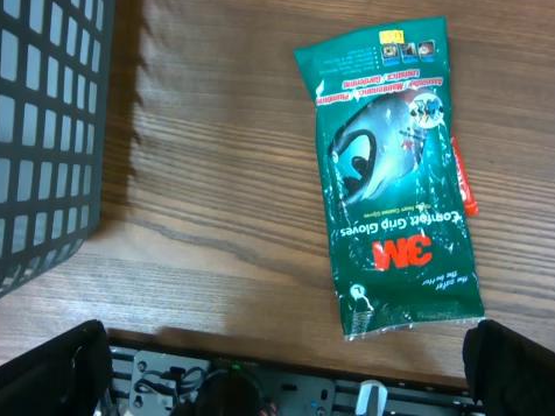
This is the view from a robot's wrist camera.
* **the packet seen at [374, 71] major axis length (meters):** 0.282
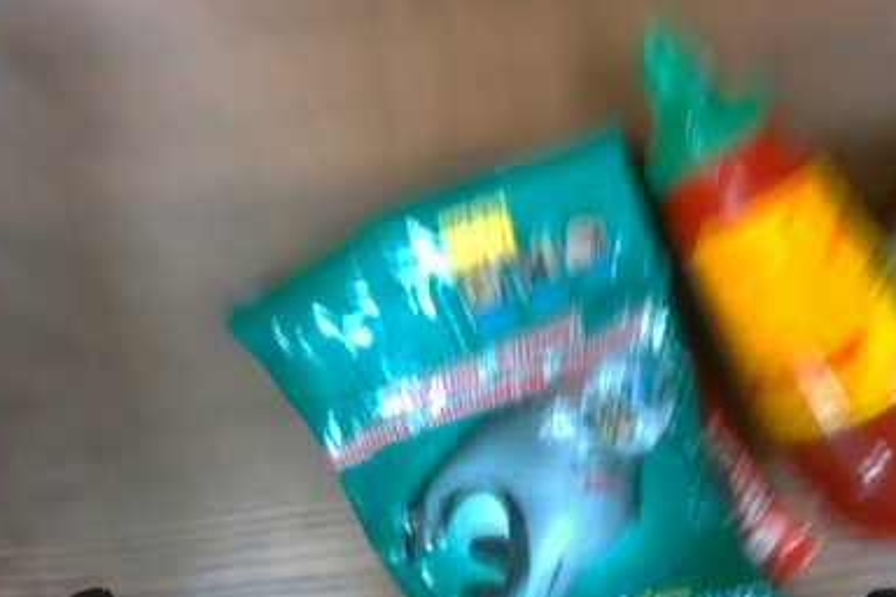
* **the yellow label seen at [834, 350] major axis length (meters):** 0.075
